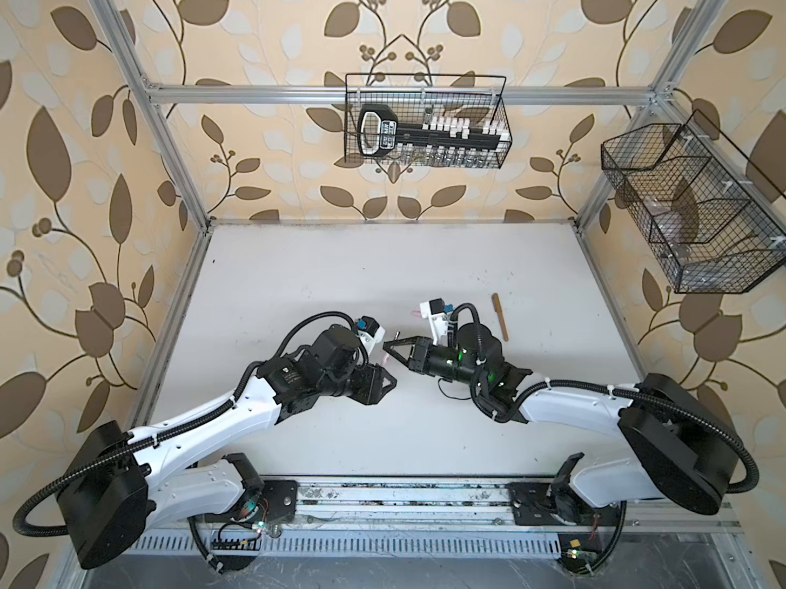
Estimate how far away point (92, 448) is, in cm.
42.6
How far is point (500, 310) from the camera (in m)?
1.017
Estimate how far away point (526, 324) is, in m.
0.993
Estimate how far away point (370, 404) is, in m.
0.680
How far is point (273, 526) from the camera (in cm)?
71.7
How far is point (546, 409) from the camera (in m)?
0.566
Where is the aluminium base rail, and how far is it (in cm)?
(326, 518), 73.9 cm
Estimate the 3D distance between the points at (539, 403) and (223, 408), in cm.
43.9
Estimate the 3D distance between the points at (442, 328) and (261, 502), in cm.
46.8
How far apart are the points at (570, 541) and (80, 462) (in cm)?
79.5
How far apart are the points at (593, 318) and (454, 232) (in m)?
0.441
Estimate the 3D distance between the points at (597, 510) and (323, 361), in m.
0.485
